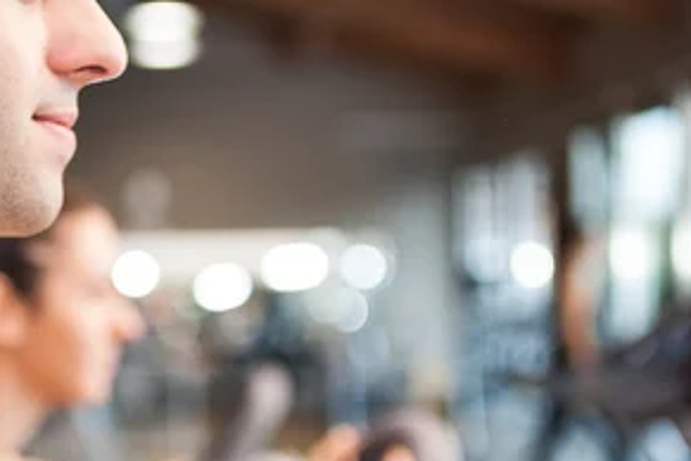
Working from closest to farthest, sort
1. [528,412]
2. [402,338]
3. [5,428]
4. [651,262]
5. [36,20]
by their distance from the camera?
[36,20] < [5,428] < [651,262] < [528,412] < [402,338]

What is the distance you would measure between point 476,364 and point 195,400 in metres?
2.71

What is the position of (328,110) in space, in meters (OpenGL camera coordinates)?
(-0.16, 1.10, -17.13)

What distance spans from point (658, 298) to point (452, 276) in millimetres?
6765

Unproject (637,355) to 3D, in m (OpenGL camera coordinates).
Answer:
(1.41, -0.60, -9.02)

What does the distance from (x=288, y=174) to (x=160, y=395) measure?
6037 millimetres

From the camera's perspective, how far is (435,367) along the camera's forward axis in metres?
11.7

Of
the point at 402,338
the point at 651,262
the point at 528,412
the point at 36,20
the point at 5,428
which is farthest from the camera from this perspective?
the point at 402,338

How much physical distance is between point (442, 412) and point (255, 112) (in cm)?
750

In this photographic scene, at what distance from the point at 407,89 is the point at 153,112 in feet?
7.80

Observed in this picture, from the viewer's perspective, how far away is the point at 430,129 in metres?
17.3

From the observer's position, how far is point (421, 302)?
17.1m

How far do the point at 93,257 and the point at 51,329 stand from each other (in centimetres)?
16

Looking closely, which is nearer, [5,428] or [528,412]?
[5,428]

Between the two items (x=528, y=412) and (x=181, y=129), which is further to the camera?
(x=181, y=129)

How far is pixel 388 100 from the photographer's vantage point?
1728cm

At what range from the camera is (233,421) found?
4.40m

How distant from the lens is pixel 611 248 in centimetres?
1095

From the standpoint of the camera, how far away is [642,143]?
1111cm

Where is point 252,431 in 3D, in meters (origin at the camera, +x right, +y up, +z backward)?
(-0.21, -0.46, -4.26)

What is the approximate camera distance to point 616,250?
1088cm

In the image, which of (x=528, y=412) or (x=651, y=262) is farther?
(x=528, y=412)

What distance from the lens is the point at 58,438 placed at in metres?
7.53
